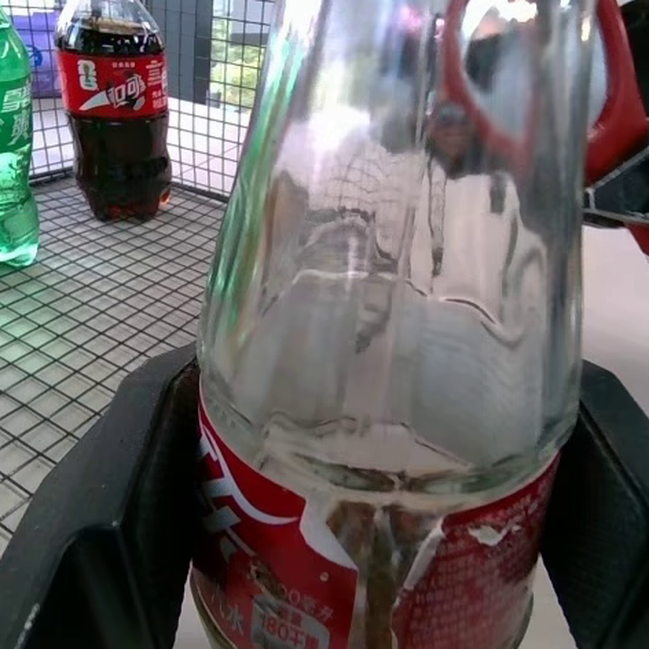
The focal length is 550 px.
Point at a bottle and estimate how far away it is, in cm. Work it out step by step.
Location: (109, 44)
Edges: (67, 108), (167, 98)
Span in the image = sqrt((167 - 67)^2 + (108 - 98)^2) = 100 px
Actual span: about 5.5 cm
Depth = focal length * actual span / span in the image = 550 * 5.5 / 100 = 30.2 cm
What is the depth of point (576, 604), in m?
0.068
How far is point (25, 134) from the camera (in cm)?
24.7
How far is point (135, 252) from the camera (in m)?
0.312
